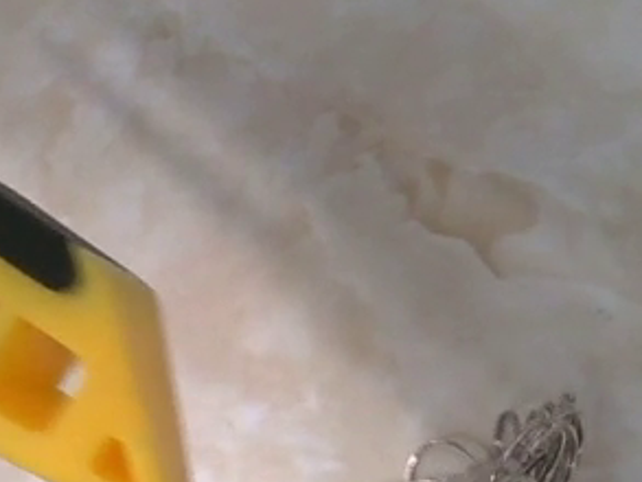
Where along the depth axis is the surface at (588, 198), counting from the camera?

261 mm

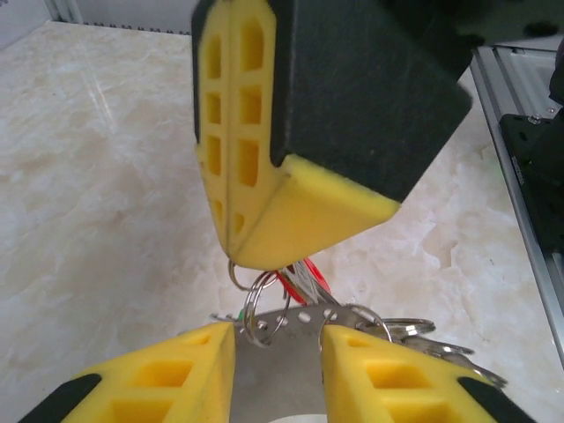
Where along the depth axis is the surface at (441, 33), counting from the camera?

80 mm

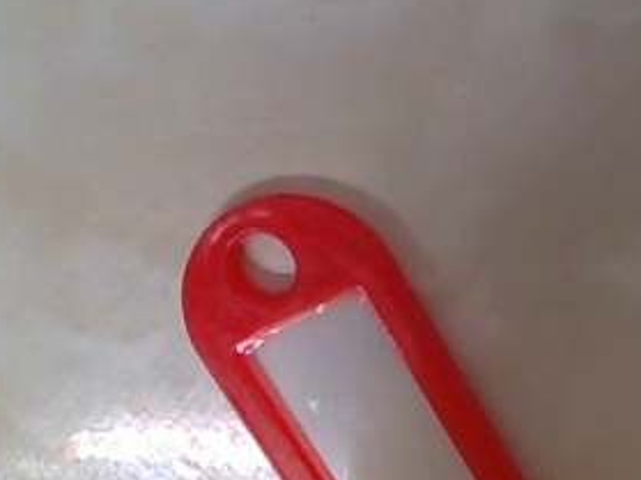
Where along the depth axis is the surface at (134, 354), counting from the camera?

96 mm

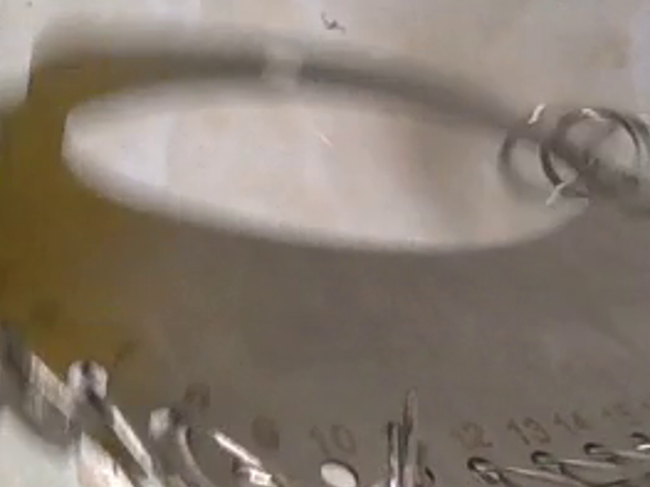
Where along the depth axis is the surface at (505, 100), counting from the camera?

235 mm

